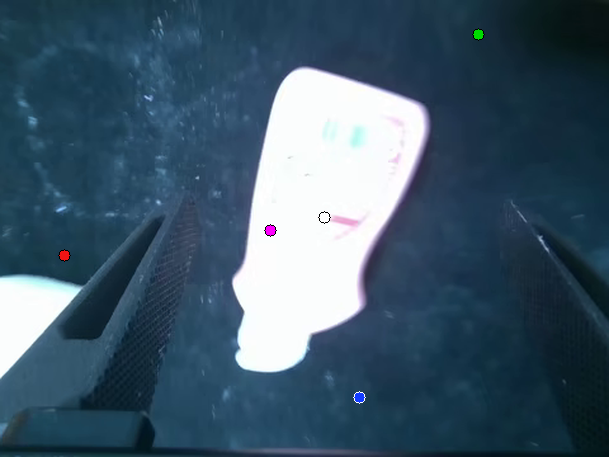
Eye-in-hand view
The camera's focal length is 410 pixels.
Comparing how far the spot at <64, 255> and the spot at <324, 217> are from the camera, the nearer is the spot at <324, 217>.
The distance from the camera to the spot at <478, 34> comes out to 15 centimeters.
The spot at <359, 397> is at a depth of 19 centimeters.
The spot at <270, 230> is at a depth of 15 centimeters.
